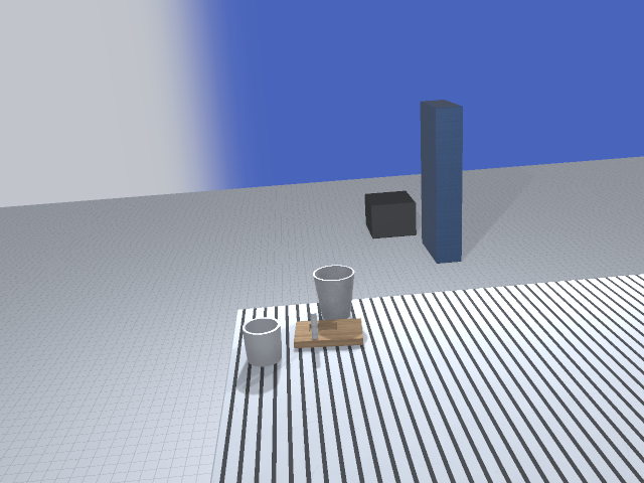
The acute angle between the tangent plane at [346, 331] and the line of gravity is 90 degrees.
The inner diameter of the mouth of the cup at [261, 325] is 0.056 m.
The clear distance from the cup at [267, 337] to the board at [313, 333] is 0.026 m.
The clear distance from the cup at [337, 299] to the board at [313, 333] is 0.015 m.
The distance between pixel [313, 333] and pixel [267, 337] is 0.100 m.
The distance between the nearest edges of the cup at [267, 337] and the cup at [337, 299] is 0.128 m.
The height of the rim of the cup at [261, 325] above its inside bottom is 0.057 m.
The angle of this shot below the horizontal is 19 degrees.
